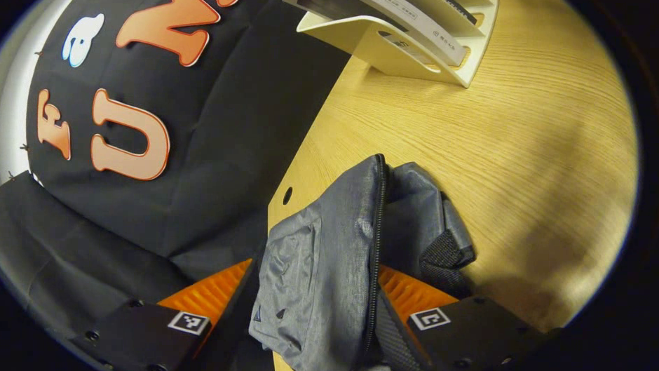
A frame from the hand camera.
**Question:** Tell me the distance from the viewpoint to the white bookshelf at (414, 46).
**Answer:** approx. 16.7 centimeters

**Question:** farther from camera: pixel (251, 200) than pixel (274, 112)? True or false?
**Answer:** true

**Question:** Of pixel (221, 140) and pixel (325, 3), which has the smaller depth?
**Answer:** pixel (325, 3)

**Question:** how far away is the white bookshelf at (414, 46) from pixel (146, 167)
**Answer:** approx. 81.7 centimeters

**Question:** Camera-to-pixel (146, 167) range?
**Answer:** approx. 57.1 centimeters

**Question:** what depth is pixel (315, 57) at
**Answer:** approx. 57.3 centimeters

